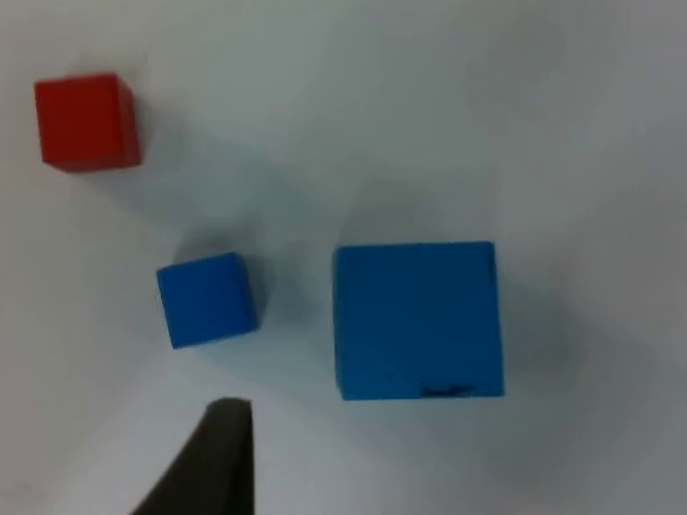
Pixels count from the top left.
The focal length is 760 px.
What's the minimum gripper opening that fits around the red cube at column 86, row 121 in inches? roughly 1.5 inches
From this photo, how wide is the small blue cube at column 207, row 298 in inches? roughly 1.2 inches
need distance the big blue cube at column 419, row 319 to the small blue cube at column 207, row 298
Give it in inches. The distance is about 2.9 inches.
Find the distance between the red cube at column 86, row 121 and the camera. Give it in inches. The red cube at column 86, row 121 sits about 10.6 inches away.
